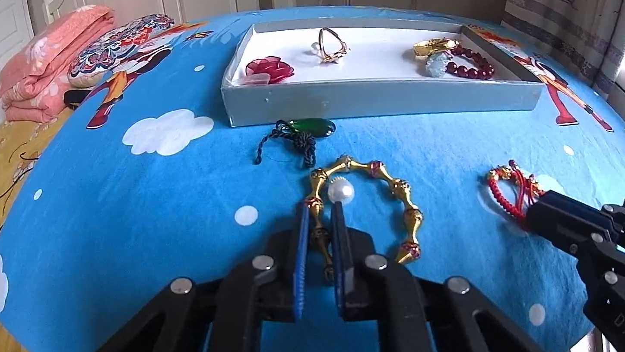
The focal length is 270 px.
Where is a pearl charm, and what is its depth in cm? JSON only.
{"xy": [341, 190], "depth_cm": 13.8}
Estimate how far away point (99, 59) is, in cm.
48.2
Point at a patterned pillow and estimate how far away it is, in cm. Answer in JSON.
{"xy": [113, 46], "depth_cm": 49.7}
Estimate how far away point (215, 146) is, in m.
0.177
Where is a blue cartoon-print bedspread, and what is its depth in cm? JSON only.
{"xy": [147, 190], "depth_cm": 14.6}
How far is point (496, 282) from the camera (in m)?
0.097
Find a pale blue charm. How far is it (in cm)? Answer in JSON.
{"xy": [437, 62], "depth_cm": 24.2}
